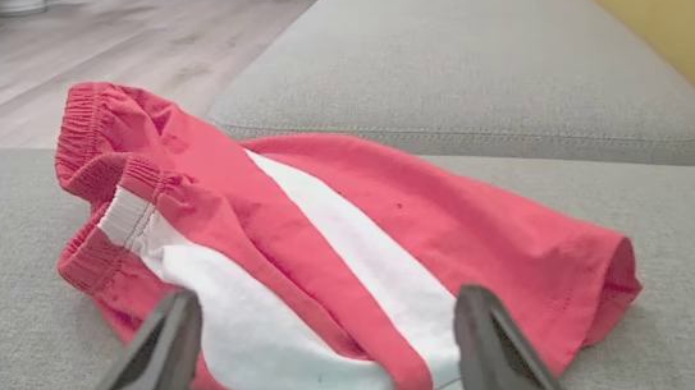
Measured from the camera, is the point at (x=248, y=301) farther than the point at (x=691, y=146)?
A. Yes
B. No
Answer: B.
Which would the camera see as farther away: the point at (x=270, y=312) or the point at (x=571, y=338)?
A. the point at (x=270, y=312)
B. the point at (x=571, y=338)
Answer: B.
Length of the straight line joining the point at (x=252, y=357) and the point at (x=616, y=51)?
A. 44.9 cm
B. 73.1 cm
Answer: B.
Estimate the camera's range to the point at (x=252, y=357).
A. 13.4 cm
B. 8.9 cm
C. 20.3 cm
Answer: C.
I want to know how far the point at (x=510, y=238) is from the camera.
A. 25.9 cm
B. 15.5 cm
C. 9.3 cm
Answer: A.
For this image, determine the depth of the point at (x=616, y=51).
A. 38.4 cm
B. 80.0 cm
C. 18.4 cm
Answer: B.
